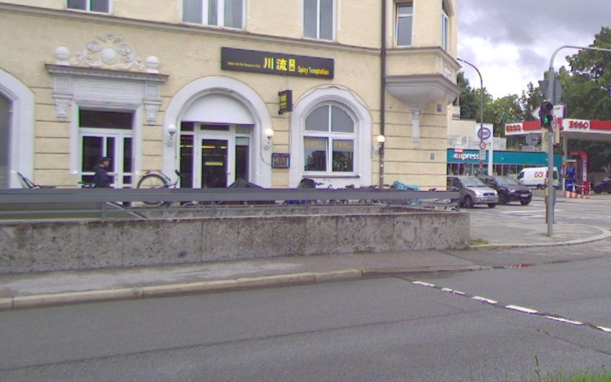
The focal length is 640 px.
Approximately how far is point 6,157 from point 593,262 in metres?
14.5

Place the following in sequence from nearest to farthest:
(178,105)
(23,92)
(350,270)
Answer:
(350,270) → (23,92) → (178,105)

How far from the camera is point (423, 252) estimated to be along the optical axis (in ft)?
38.3

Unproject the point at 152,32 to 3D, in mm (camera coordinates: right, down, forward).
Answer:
(-4110, -4236, 18686)

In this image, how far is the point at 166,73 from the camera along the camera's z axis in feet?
61.8

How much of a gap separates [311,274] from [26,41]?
38.3ft

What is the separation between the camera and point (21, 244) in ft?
32.8

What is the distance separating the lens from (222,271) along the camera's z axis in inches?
383

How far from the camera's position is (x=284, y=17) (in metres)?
20.0

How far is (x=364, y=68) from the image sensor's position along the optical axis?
2095cm

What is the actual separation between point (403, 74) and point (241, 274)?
507 inches

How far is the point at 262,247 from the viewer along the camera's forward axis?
1122cm

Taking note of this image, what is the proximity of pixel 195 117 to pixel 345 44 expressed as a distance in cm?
512

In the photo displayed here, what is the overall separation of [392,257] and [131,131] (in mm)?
10162

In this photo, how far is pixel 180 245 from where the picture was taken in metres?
10.8

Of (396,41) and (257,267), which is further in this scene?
(396,41)

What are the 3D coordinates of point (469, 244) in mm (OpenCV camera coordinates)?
(3250, 1046, 12514)

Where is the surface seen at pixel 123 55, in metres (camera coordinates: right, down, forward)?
(-4.80, -3.52, 18.43)

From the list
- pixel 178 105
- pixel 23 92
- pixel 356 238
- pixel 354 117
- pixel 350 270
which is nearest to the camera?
pixel 350 270

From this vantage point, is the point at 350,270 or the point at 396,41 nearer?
the point at 350,270

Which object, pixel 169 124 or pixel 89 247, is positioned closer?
pixel 89 247

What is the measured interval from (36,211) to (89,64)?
853 centimetres

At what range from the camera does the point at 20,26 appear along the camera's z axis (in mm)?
17606
